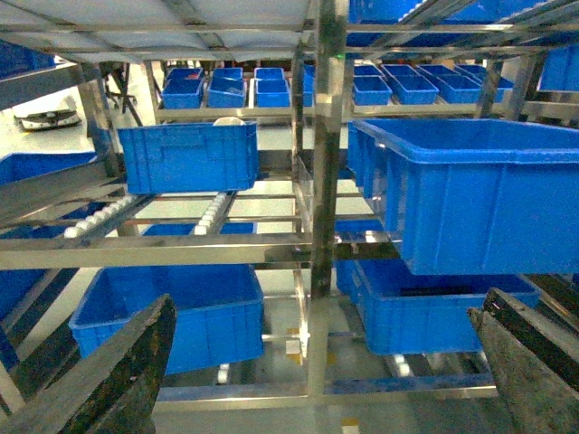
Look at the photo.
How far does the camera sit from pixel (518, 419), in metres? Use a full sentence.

Looking through the camera, pixel (518, 419) is about 0.088 m away.

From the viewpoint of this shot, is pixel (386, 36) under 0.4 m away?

No.

